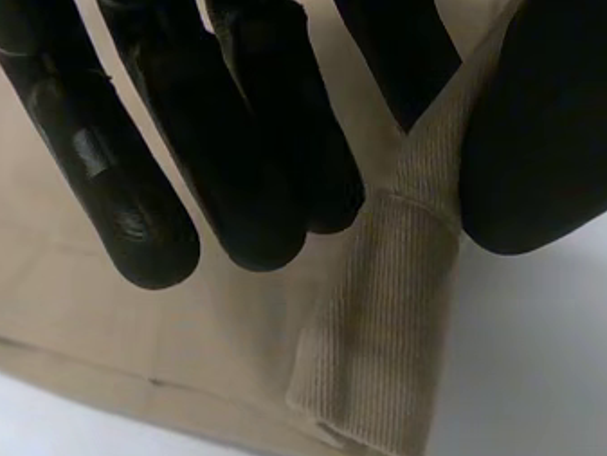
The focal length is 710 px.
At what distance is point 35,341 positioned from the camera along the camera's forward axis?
26.1cm

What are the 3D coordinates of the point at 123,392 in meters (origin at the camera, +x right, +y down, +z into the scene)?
(-0.060, 0.055, 0.237)

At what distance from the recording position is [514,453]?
0.18 meters

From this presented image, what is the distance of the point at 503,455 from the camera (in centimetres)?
18.4

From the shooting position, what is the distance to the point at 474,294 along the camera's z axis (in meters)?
0.20

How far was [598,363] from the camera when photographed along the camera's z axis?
18.5 cm

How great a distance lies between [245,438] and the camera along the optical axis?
21.2 cm

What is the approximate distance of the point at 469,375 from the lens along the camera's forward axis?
0.640ft

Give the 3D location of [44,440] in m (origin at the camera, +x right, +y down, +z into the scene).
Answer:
(-0.088, 0.073, 0.242)

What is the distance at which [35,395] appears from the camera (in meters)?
0.25

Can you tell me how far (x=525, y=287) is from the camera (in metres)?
0.20
